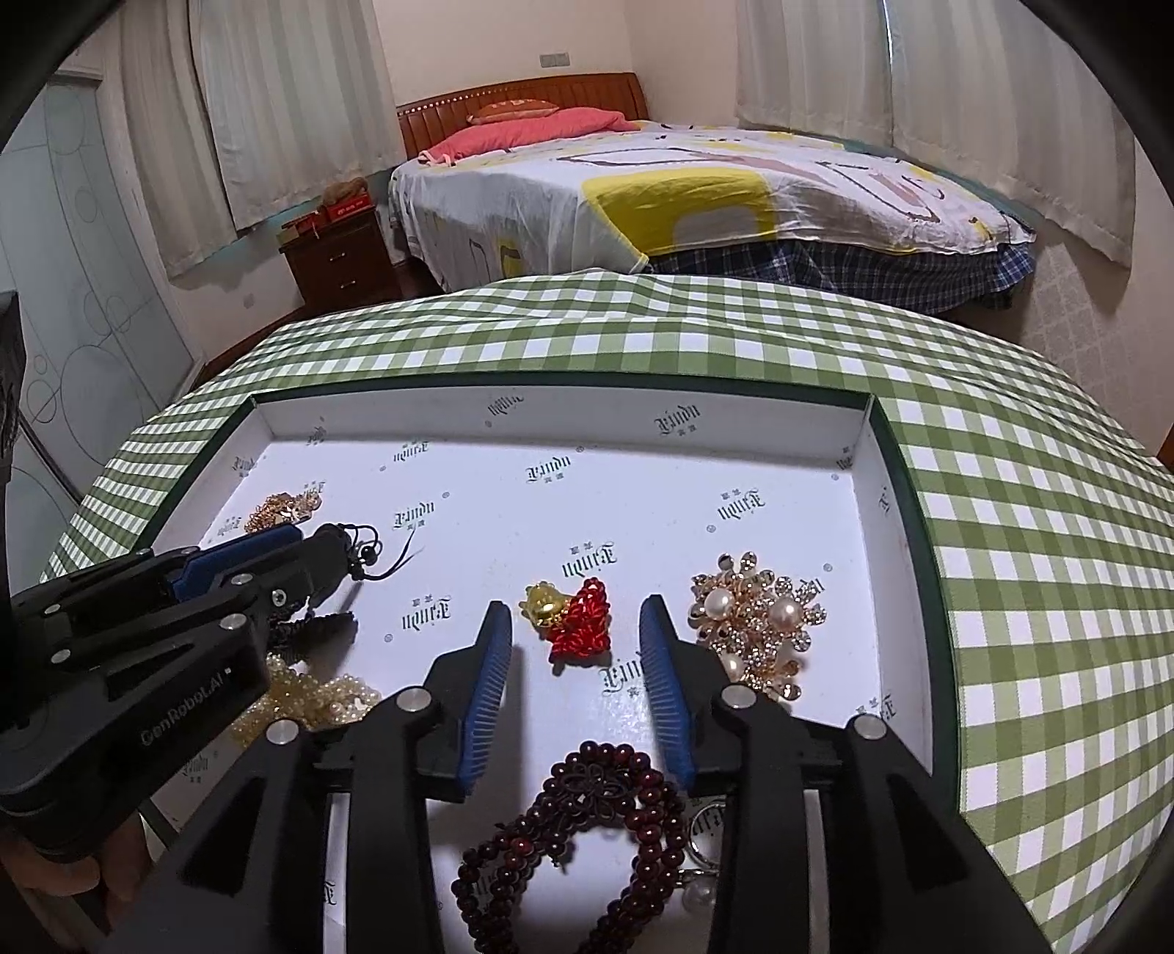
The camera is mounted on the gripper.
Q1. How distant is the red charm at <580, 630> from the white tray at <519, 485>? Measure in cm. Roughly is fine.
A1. About 7 cm.

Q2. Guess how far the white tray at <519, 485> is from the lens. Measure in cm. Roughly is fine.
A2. About 18 cm.

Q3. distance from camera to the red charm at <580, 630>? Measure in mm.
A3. About 127 mm.

